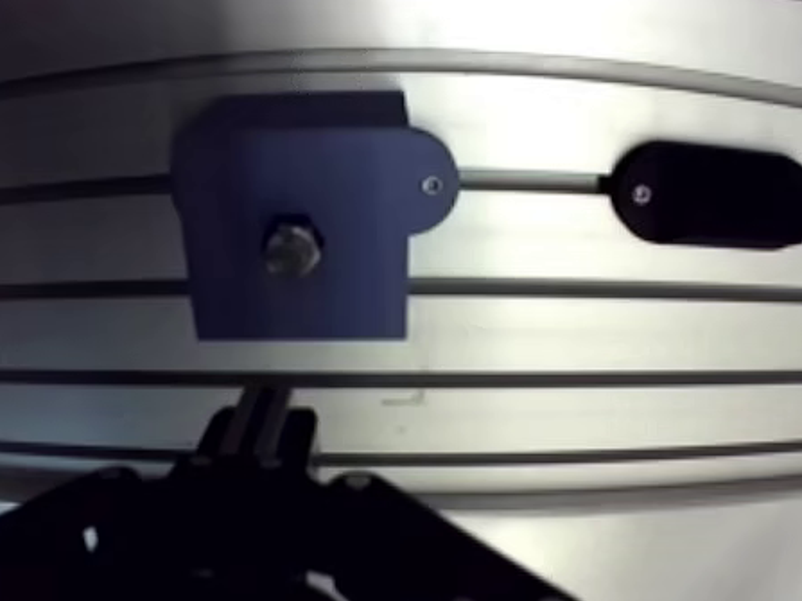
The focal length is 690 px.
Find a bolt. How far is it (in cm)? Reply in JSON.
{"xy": [293, 241], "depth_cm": 21.2}
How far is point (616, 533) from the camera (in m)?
0.373
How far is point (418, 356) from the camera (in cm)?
32.5
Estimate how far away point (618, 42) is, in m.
0.249
